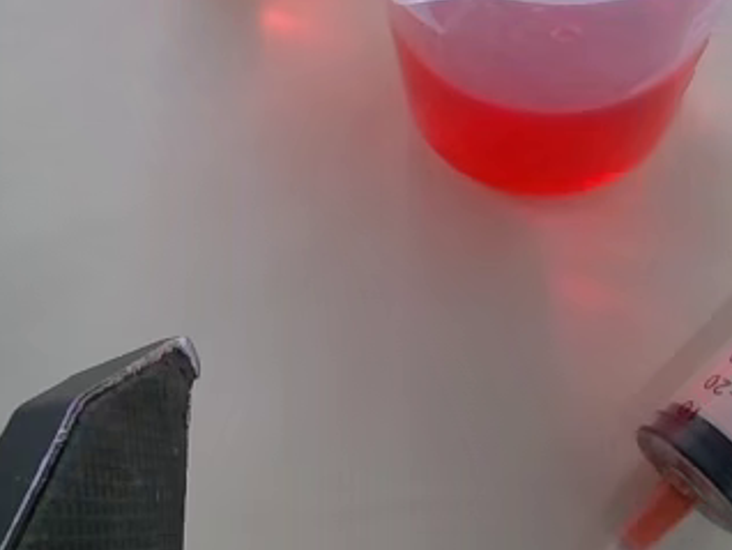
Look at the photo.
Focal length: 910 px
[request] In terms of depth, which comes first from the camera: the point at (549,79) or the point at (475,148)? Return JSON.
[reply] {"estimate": "point at (549,79)"}
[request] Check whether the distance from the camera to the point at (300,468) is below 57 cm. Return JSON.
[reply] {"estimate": true}
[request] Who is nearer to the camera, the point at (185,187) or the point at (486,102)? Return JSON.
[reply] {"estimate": "point at (486,102)"}
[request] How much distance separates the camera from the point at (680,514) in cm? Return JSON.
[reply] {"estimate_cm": 22.8}
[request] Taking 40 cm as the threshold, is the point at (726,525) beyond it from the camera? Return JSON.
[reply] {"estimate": false}
